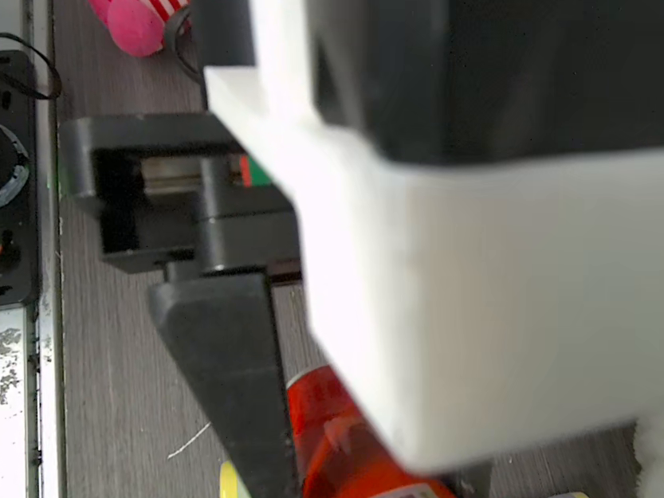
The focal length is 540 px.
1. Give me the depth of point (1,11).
About 0.516 meters.
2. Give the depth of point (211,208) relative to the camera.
About 0.105 meters.
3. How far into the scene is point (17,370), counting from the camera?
About 0.413 meters.
